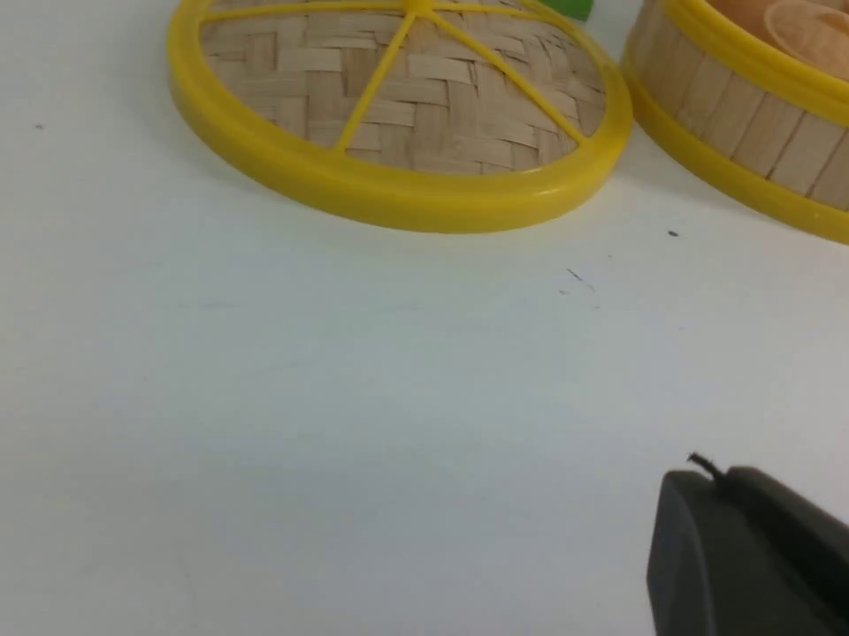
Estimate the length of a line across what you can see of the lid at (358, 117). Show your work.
Physical span ≈ 20.8 cm
Endpoints: (183, 117), (631, 117)
Apparent span = 631 - 183 = 448 px
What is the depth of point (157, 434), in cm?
23.2
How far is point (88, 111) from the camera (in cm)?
33.8
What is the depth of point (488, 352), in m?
0.28
